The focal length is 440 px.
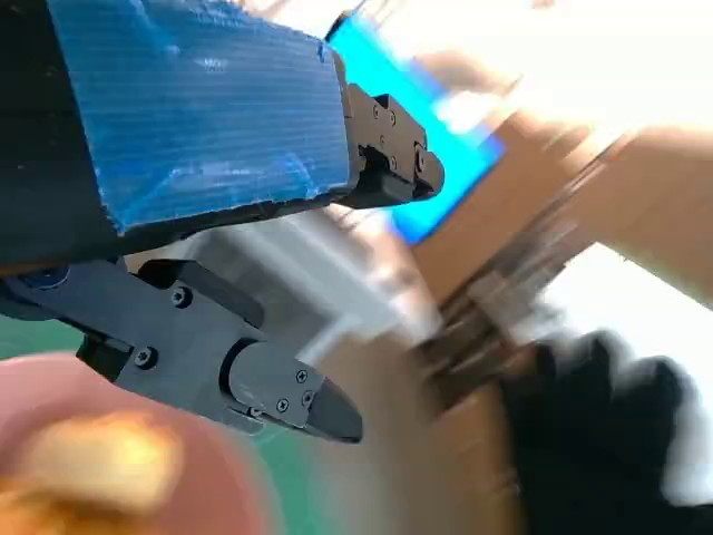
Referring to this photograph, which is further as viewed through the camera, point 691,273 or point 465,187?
point 691,273

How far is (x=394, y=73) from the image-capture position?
1.147 meters

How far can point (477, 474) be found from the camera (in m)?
2.244

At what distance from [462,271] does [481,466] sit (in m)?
1.544

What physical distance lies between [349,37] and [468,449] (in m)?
2.108

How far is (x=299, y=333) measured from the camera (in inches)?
49.77

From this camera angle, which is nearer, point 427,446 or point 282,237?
point 282,237

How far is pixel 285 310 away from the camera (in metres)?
1.221

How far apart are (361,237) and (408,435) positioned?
50.42 inches

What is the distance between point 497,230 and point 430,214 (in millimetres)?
2226

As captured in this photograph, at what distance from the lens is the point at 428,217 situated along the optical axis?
1306 mm

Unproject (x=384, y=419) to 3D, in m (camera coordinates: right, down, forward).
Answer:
(0.152, 0.762, 2.229)

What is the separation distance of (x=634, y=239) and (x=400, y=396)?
1671 millimetres

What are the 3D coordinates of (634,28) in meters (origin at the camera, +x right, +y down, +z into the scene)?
(1.972, -1.708, 3.054)

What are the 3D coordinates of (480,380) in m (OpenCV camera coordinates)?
(0.772, 0.677, 2.681)

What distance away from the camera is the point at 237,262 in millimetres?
1146

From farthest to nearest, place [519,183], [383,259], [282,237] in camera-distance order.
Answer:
1. [519,183]
2. [383,259]
3. [282,237]

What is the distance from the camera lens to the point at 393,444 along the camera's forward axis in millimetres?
2099

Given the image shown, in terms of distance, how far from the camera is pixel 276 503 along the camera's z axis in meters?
0.422

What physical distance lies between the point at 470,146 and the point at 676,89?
104.17 inches

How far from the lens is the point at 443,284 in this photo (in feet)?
11.292

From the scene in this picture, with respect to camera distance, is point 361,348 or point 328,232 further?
point 361,348

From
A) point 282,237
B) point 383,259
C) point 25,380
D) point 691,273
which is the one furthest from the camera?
point 691,273
